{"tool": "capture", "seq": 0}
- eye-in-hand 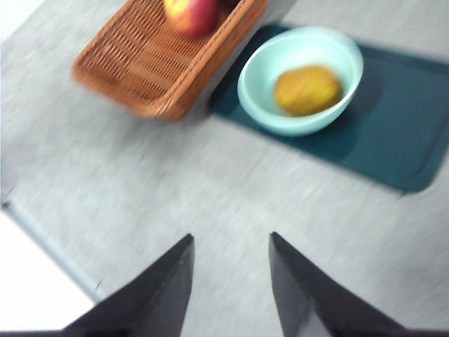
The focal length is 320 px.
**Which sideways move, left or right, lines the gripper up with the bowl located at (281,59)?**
Right

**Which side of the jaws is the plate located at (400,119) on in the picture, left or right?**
Right

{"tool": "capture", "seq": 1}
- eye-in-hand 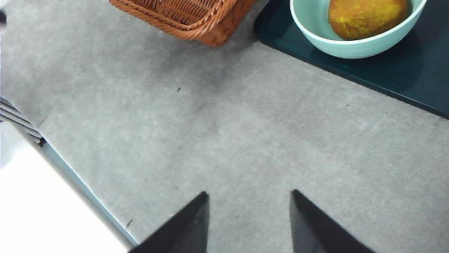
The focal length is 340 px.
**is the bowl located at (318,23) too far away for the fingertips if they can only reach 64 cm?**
No

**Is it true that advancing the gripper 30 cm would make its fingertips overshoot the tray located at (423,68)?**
Yes

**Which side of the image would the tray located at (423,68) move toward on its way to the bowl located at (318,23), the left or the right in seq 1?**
Left

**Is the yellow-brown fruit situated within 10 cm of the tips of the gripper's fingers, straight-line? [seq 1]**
No

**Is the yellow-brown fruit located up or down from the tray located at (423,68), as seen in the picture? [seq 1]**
Up

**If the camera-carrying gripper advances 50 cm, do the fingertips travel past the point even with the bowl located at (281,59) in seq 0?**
Yes

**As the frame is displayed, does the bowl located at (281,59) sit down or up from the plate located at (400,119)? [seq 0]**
Up

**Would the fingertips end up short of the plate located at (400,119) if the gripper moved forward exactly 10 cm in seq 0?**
Yes

